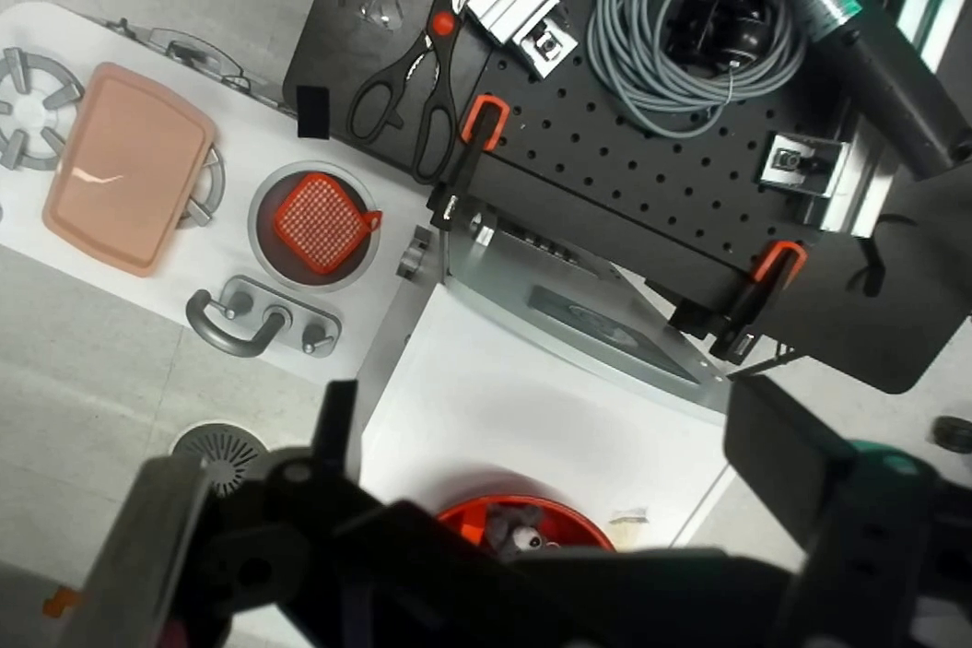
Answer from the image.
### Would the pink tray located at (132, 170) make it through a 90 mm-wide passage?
no

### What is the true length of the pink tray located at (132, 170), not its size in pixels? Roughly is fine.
around 230 mm

